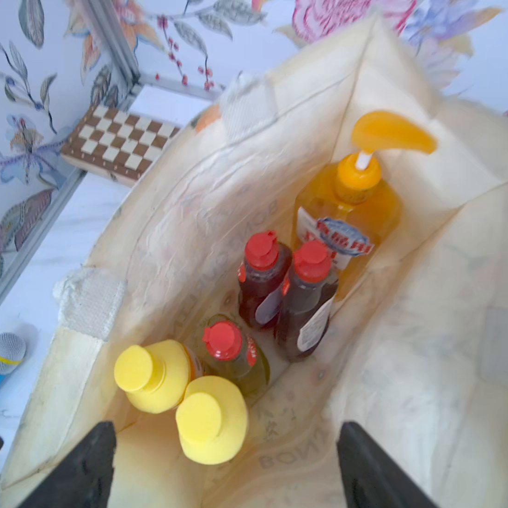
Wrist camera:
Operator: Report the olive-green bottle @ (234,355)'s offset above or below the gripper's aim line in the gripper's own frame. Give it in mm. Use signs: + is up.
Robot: -83
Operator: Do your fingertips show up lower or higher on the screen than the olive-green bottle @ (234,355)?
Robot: lower
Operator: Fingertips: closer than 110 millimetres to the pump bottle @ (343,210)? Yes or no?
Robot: no
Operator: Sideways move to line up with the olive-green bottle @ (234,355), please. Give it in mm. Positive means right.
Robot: 6
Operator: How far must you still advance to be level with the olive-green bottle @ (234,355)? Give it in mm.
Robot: 129
